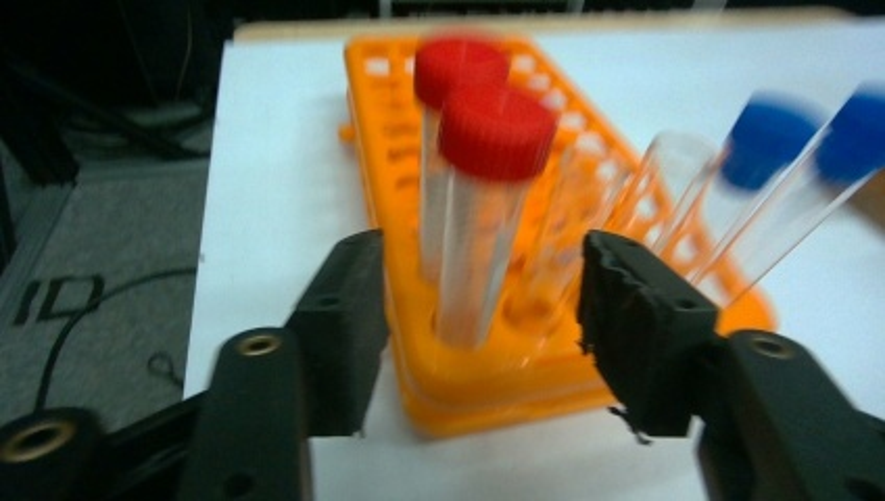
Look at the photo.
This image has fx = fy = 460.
If the blue cap at (x=779, y=122) were pushed to the left in the image, would it end up nearer the photo's centre?
Answer: Yes
To find the blue cap at (x=779, y=122) in a copy of this photo flipped top-to-bottom, should you look on the left or right?
Answer: Right
